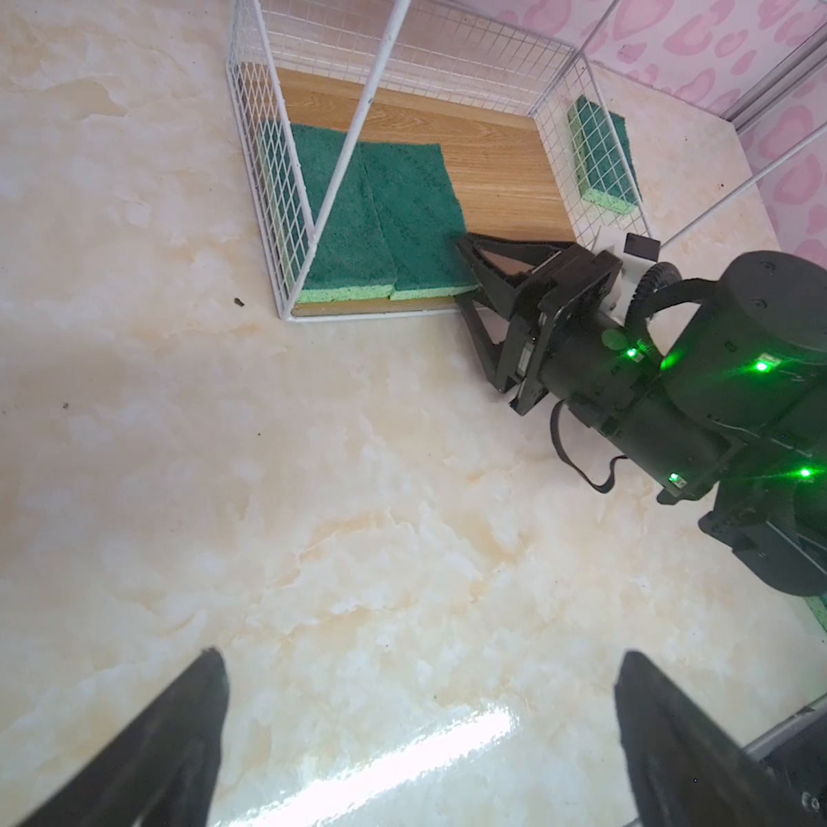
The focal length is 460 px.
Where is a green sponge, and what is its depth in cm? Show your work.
Position in the image: (603, 179)
Endpoints: (594, 103), (611, 211)
Span in the image = √((611 − 594)² + (211 − 103)²) = 109 px
Actual span ≈ 11.5 cm
Distance = focal length × actual span / span in the image = 460 × 11.5 / 109 = 48.5 cm
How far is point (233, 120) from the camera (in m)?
0.333
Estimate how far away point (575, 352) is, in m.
0.277
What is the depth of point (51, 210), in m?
0.264
